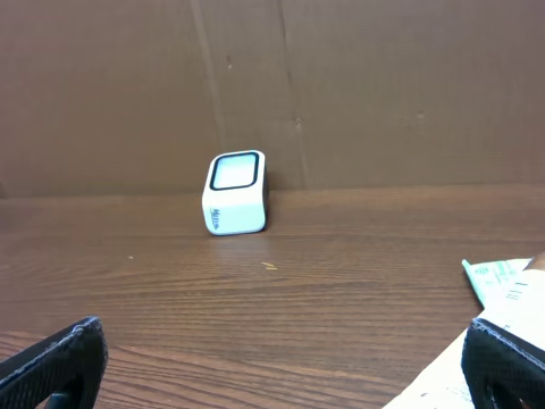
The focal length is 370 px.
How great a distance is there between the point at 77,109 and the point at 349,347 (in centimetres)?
71.0

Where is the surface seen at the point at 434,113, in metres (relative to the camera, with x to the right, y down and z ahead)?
(0.244, -0.138, 0.546)

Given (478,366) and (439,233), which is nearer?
(478,366)

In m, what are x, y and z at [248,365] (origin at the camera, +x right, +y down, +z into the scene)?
(-0.021, 0.142, 0.326)

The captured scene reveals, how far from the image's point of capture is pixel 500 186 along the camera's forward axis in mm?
549

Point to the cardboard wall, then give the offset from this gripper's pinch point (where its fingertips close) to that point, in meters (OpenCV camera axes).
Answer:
(435, 92), offset (0.238, -0.200, 0.439)

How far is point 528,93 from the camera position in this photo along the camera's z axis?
19.50 inches

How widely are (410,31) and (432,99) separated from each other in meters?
0.102

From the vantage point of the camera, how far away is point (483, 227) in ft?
1.498

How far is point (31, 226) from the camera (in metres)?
0.711

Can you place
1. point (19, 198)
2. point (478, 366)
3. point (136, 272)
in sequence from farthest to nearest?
point (19, 198)
point (136, 272)
point (478, 366)

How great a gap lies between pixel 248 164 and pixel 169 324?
27.7cm

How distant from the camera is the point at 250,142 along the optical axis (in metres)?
0.665

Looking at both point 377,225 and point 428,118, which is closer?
point 377,225

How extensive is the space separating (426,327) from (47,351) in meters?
0.325

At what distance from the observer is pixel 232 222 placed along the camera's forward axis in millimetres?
544

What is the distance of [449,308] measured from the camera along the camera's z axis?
1.134ft

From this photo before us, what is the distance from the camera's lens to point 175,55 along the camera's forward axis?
25.07 inches
